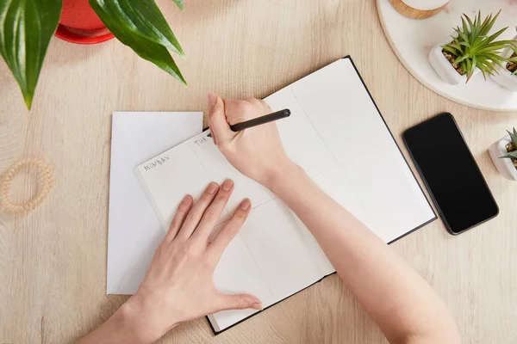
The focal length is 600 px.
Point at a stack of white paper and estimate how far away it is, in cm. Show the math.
Location: (132, 196)
Endpoints: (118, 292), (152, 113)
Span in pixels = sqrt((152 - 118)^2 + (292 - 113)^2) = 182 px
Actual span: about 22.9 cm
Depth = focal length * actual span / span in pixels = 600 * 22.9 / 182 = 75.5 cm
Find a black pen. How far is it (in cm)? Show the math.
Location: (259, 120)
Endpoints: (208, 136), (289, 111)
Span in pixels = sqrt((289 - 208)^2 + (136 - 111)^2) = 85 px
Actual span: about 9.4 cm
Depth = focal length * actual span / span in pixels = 600 * 9.4 / 85 = 66.4 cm
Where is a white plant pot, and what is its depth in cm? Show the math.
Location: (445, 65)
Endpoints: (432, 48), (459, 82)
Span in pixels = sqrt((459 - 432)^2 + (82 - 48)^2) = 43 px
Actual span: about 5.4 cm
Depth = focal length * actual span / span in pixels = 600 * 5.4 / 43 = 75.3 cm
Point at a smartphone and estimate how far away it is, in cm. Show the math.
Location: (451, 174)
Endpoints: (425, 121), (476, 225)
Span in pixels = sqrt((476 - 425)^2 + (225 - 121)^2) = 116 px
Actual span: about 14.8 cm
Depth = focal length * actual span / span in pixels = 600 * 14.8 / 116 = 76.6 cm
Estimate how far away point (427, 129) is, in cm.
76.2
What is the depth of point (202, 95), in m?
0.762
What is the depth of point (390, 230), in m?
0.755
